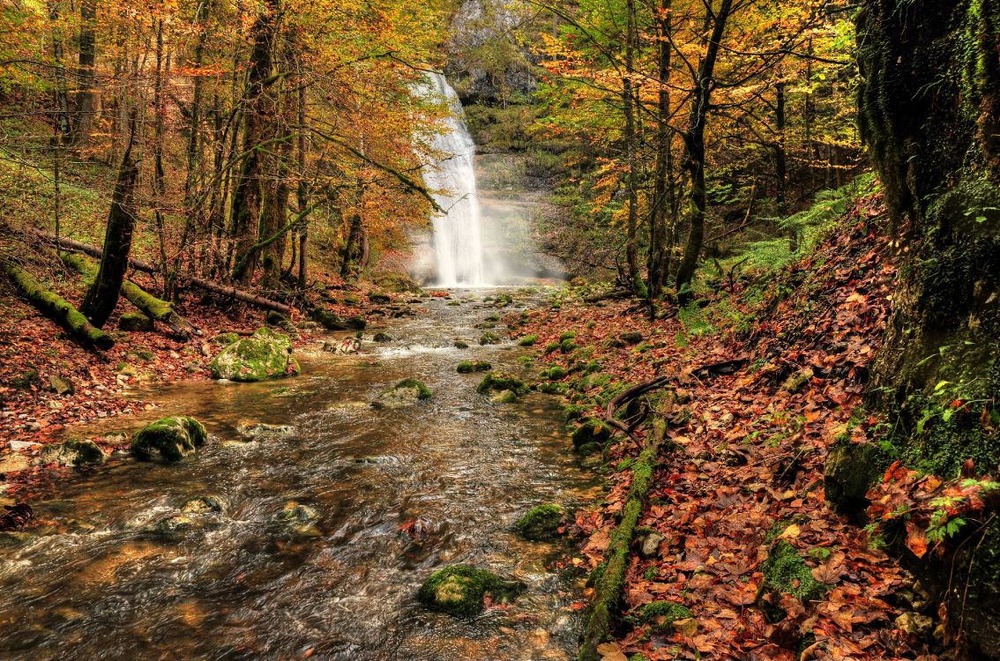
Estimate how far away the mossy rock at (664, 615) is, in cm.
305.5
